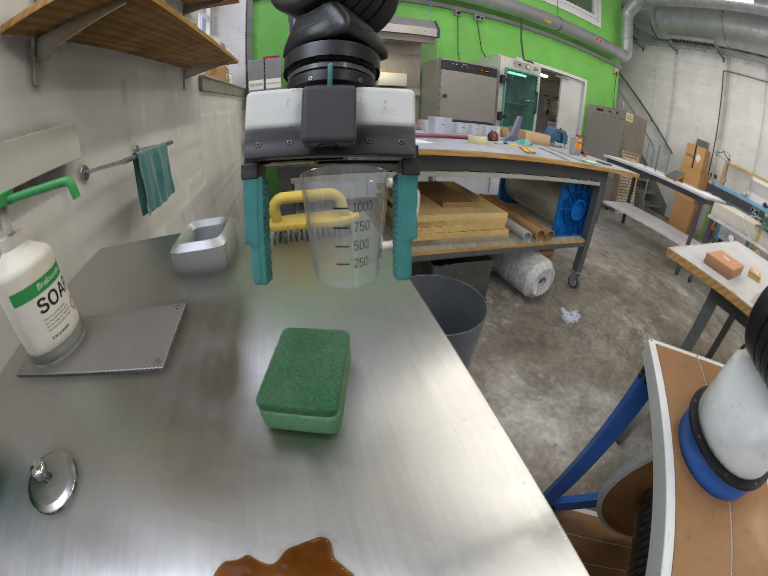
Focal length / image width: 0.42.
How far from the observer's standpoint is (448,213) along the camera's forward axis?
1670mm

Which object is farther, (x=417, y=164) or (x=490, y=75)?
(x=490, y=75)

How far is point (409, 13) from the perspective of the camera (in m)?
2.929

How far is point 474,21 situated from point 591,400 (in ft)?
14.413

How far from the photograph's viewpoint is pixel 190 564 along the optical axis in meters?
0.130

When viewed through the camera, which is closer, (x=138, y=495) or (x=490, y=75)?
(x=138, y=495)

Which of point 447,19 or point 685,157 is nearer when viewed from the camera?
point 447,19

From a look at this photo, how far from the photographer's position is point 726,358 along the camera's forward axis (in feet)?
4.622

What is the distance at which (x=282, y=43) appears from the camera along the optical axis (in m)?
2.816

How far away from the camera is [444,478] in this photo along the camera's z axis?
8.06 inches

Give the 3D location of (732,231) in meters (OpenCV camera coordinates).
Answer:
(3.253, -0.527, 1.742)

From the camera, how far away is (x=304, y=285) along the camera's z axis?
0.422 metres

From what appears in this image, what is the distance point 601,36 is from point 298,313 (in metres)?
6.429

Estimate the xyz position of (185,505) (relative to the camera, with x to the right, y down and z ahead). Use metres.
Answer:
(-0.143, 0.156, 0.166)

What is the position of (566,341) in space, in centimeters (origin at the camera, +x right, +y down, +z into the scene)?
(106.6, 31.2, 168.0)

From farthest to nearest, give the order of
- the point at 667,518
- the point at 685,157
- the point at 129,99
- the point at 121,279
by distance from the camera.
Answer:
the point at 685,157 → the point at 129,99 → the point at 121,279 → the point at 667,518

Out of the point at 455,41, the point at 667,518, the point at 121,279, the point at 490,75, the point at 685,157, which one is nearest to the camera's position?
the point at 667,518

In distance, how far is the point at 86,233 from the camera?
1.734 feet

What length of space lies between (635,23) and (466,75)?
4.671 m

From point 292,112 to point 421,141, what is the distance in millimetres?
1524

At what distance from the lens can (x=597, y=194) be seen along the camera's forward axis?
70.30 inches

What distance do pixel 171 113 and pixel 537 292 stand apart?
2259 millimetres

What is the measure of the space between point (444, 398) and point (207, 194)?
183.4 centimetres
